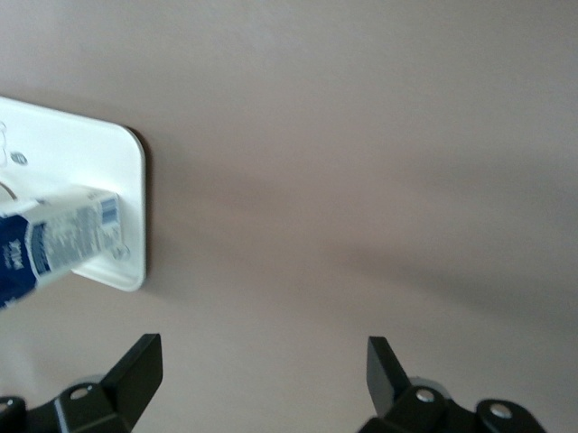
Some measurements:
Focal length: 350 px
> What tool-frame translation puts the tip on the milk at 54,245? Report lengths in cm.
left by 23.7 cm, up by 0.7 cm, forward by 20.6 cm
